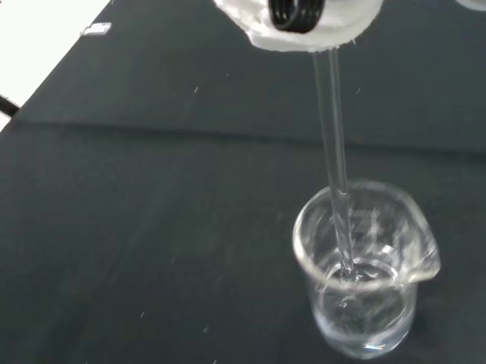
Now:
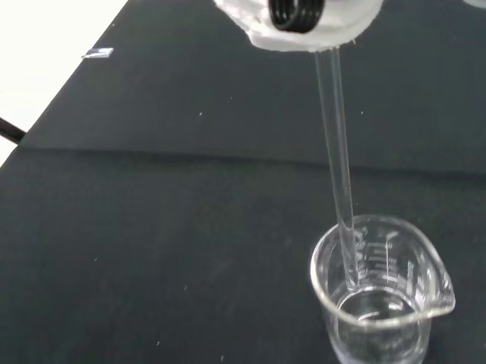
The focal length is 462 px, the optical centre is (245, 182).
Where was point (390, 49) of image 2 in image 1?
[389, 30]
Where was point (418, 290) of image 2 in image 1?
[404, 262]
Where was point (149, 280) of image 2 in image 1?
[137, 252]
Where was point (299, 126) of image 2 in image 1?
[294, 104]
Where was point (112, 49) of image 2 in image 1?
[110, 26]
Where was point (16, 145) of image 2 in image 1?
[10, 118]
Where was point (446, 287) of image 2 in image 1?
[431, 253]
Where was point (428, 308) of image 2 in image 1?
[411, 272]
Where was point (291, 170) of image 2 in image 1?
[284, 147]
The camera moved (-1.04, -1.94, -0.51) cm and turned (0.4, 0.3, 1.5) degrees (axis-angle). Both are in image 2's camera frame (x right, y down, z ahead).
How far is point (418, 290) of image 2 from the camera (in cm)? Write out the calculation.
Match in image 1: (404, 262)
Lens distortion: small
Corrected for the turn = (404, 262) rotated by (-0.4, -0.3, -1.5) degrees = (404, 261)
Parallax in y = 261 - 290 = -29 px
Pixels from centre = 261 - 182 = 79 px
Depth = (focal length * move down - pixels from centre * move ahead) / parallax = (462 * (-1.94) - 79 * (-0.51)) / (-29) = (-896.28 - (-40.29)) / (-29) = -855.99 / (-29) = 29.5 cm
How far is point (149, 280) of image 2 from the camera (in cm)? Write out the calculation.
Match in image 1: (137, 252)
Lens distortion: small
Corrected for the turn = (137, 252) rotated by (-0.4, -0.3, -1.5) degrees = (136, 258)
Parallax in y = 258 - 280 = -22 px
Pixels from centre = 258 - 182 = 76 px
Depth = (focal length * move down - pixels from centre * move ahead) / parallax = (462 * (-1.94) - 76 * (-0.51)) / (-22) = (-896.28 - (-38.76)) / (-22) = -857.52 / (-22) = 39.0 cm
